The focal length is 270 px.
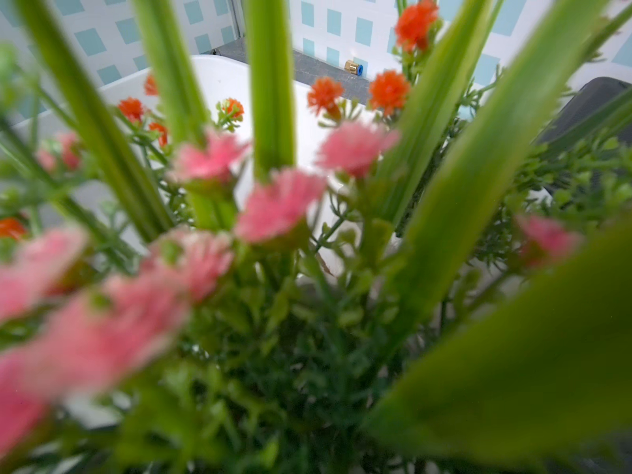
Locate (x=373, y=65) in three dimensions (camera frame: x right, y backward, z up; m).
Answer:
(0.093, -0.418, 0.257)

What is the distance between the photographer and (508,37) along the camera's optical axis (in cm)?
28.4

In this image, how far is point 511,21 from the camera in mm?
275

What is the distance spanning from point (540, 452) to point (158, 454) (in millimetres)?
60

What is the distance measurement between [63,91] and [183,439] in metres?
0.053

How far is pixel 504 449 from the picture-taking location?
47 millimetres

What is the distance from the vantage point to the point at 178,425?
3.9 centimetres

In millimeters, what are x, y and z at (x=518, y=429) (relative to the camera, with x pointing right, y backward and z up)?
(31, -40, -28)

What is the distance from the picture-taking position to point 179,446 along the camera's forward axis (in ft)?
0.132

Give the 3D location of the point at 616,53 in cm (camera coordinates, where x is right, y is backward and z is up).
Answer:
(28.0, -23.5, 15.9)

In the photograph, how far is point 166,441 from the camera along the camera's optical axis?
4.1 cm

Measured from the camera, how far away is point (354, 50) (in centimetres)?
43.0

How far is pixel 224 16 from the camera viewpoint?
1.754 feet

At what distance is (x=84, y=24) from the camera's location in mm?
406

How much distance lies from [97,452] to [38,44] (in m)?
0.067
